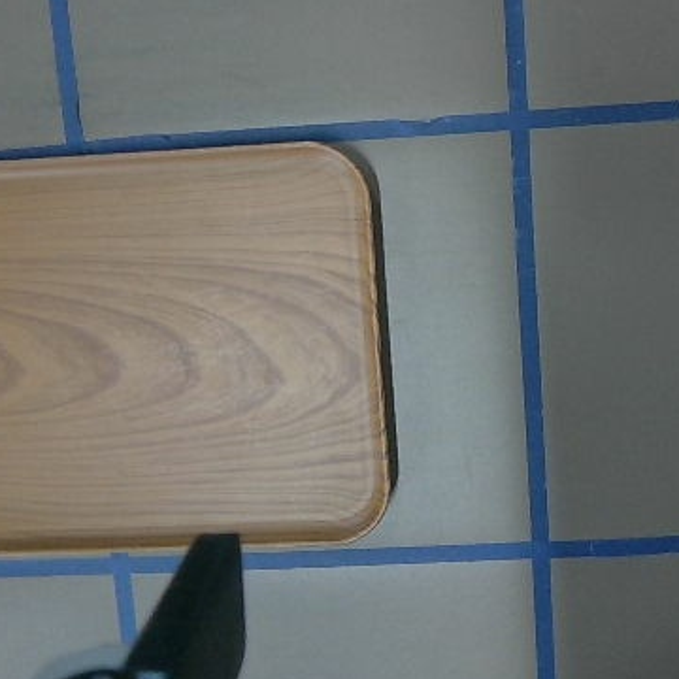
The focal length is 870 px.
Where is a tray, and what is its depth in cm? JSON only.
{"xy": [112, 351], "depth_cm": 49.4}
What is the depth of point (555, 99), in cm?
46.6
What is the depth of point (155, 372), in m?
0.494
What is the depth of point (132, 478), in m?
0.503
